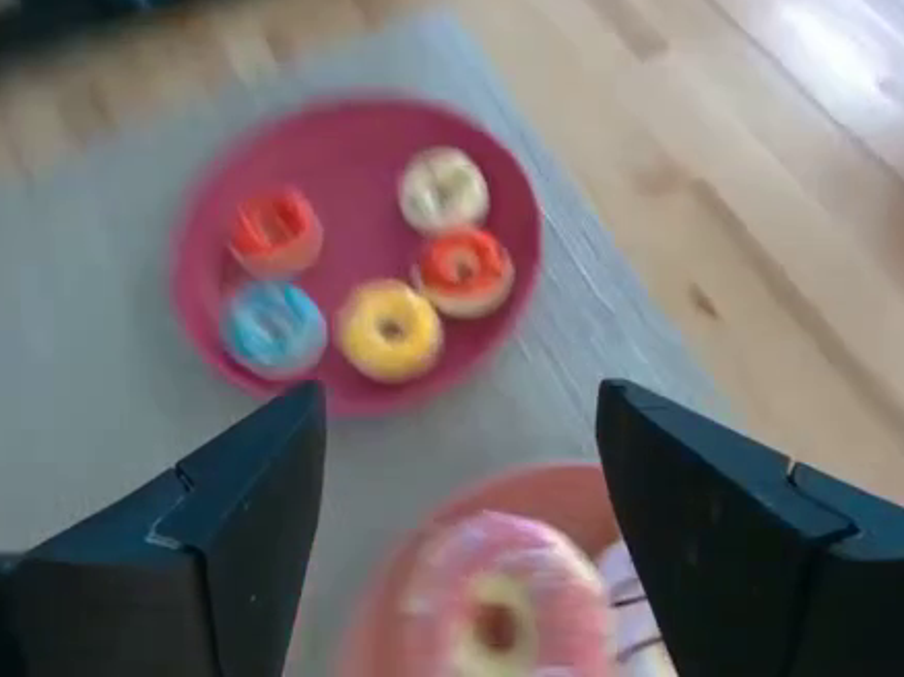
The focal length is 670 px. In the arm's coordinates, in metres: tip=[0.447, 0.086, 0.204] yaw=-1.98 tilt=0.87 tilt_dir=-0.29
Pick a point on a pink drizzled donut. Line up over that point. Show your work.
Pink drizzled donut: at (506, 605)
Where the gripper would land: (497, 565)
Error right in the picture ≈ 0.003 m
Error up in the picture ≈ -0.014 m
Picture right, in the arm's axes = (cos(yaw), sin(yaw)) = (cos(-1.98), sin(-1.98)) = (-0.398, -0.917)
Picture up, in the arm's axes = (-sin(yaw), cos(yaw)) = (0.917, -0.398)
Move = error right × picture right + error up × picture up = 0.003 × (-0.398, -0.917) + (-0.014) × (0.917, -0.398) = (-0.014, 0.003) m
Target = tip + move = (0.447, 0.086) + (-0.014, 0.003) = (0.433, 0.089) m
Length of the move = √((-0.014)² + 0.003²) = 0.014 m
Lined up already (within 0.02 m)? 0.014 < 0.02, so yes
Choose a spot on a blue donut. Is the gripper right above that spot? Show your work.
Blue donut: at (273, 327)
Where the gripper would land: (497, 565)
Error right in the picture ≈ -0.108 m
Error up in the picture ≈ 0.119 m
Picture right, in the arm's axes = (cos(yaw), sin(yaw)) = (cos(-1.98), sin(-1.98)) = (-0.398, -0.917)
Picture up, in the arm's axes = (-sin(yaw), cos(yaw)) = (0.917, -0.398)
Move = error right × picture right + error up × picture up = -0.108 × (-0.398, -0.917) + 0.119 × (0.917, -0.398) = (0.152, 0.052) m
Target = tip + move = (0.447, 0.086) + (0.152, 0.052) = (0.599, 0.138) m
Length of the move = √(0.152² + 0.052²) = 0.161 m
Lined up (within 0.02 m)? 0.161 ≥ 0.02, so no
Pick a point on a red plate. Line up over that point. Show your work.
Red plate: at (337, 149)
Where the gripper would land: (497, 565)
Error right in the picture ≈ -0.084 m
Error up in the picture ≈ 0.242 m
Picture right, in the arm's axes = (cos(yaw), sin(yaw)) = (cos(-1.98), sin(-1.98)) = (-0.398, -0.917)
Picture up, in the arm's axes = (-sin(yaw), cos(yaw)) = (0.917, -0.398)
Move = error right × picture right + error up × picture up = -0.084 × (-0.398, -0.917) + 0.242 × (0.917, -0.398) = (0.255, -0.019) m
Target = tip + move = (0.447, 0.086) + (0.255, -0.019) = (0.702, 0.067) m
Length of the move = √(0.255² + (-0.019)²) = 0.256 m
Lined up already (within 0.02 m)? 0.256 ≥ 0.02, so no
